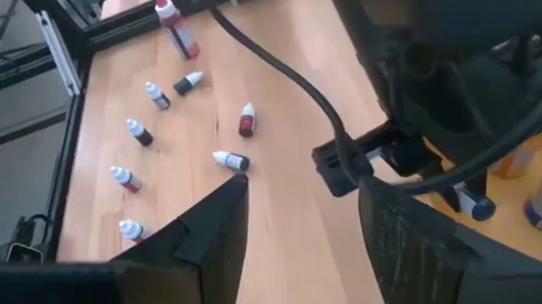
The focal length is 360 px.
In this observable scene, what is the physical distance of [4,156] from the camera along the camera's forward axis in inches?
81.42

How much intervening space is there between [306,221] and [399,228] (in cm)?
30.5

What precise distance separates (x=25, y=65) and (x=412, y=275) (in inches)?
32.85

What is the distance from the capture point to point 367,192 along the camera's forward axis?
3.87 inches

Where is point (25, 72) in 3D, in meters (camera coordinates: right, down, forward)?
(-0.487, -0.159, 0.694)

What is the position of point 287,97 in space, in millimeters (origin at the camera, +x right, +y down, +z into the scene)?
(22, -74, 480)

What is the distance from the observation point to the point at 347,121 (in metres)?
0.432

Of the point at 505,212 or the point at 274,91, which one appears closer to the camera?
the point at 505,212

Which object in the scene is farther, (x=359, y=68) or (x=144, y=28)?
(x=144, y=28)

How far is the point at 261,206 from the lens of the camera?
0.404 metres

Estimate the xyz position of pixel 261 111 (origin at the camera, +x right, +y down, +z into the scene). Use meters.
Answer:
(-0.013, -0.055, 0.480)

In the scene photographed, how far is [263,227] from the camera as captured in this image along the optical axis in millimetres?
390

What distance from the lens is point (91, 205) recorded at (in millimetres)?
476

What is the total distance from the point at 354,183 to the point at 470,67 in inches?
3.88

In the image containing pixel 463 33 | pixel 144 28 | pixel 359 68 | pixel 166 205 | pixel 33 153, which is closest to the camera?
pixel 463 33

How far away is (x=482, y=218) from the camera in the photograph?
27.8cm

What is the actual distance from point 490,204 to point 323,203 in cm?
15.8

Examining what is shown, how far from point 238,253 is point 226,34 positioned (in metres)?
0.553

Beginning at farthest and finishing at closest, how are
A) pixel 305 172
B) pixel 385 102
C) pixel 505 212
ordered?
pixel 305 172 → pixel 505 212 → pixel 385 102

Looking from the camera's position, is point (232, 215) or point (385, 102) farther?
point (385, 102)

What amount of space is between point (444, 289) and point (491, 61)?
6.64 inches

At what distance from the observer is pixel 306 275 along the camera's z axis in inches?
13.78

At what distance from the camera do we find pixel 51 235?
0.461 meters
